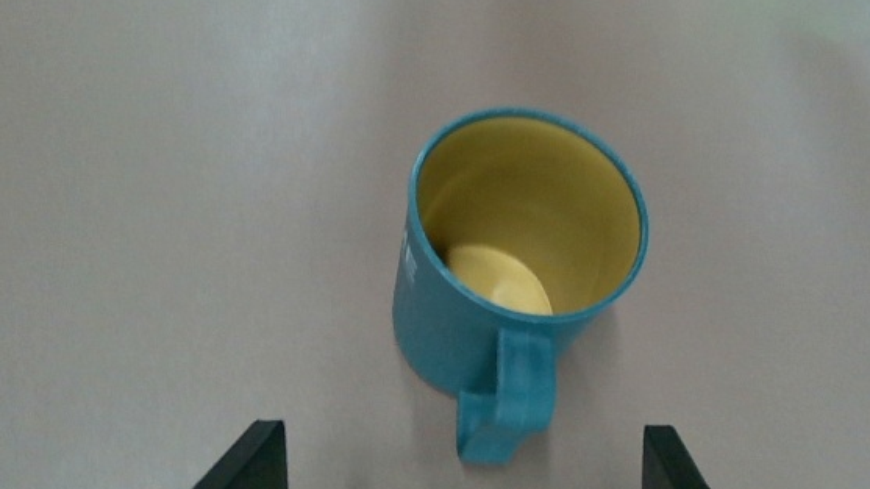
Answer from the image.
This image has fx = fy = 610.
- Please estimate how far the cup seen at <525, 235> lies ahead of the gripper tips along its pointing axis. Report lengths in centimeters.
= 11.6
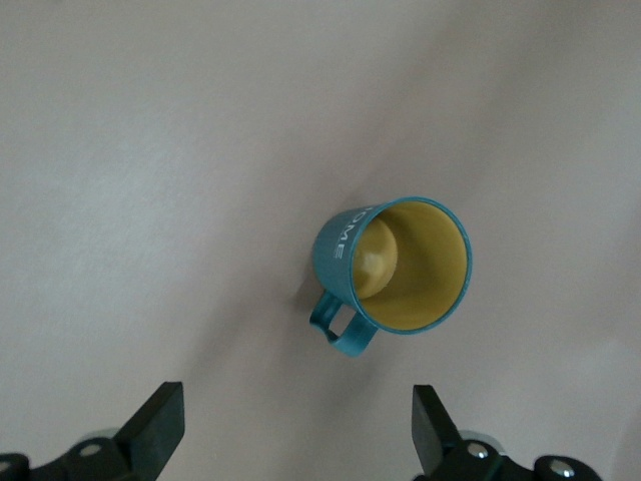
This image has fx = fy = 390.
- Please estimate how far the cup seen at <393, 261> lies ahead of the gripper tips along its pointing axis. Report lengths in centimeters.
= 16.8
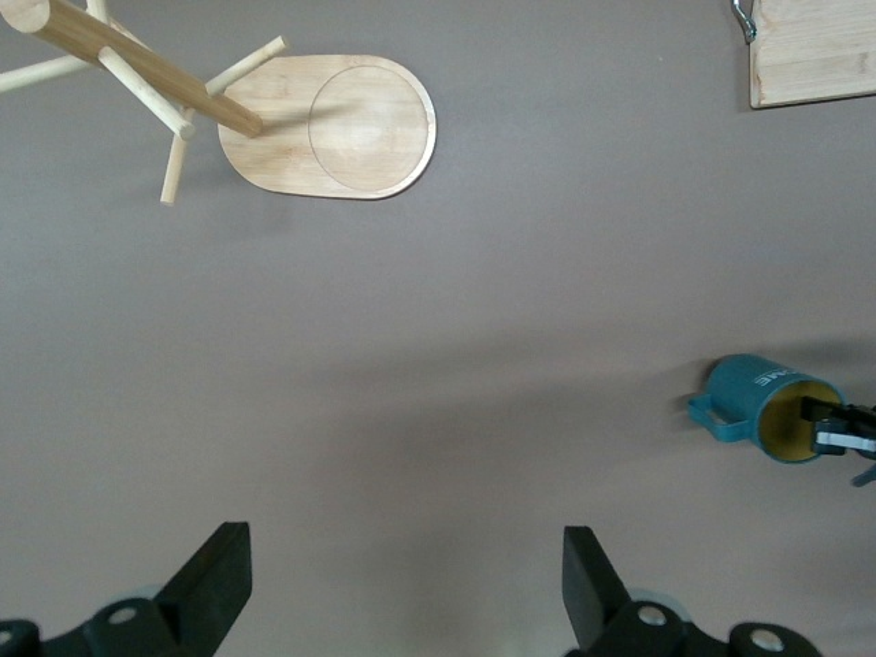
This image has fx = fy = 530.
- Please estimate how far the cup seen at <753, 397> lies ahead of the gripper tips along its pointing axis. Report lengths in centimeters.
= 30.1
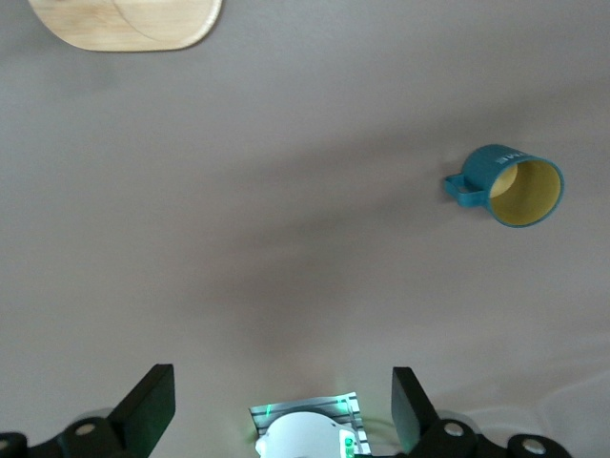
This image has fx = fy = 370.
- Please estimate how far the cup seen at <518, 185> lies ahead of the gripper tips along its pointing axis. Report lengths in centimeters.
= 32.9
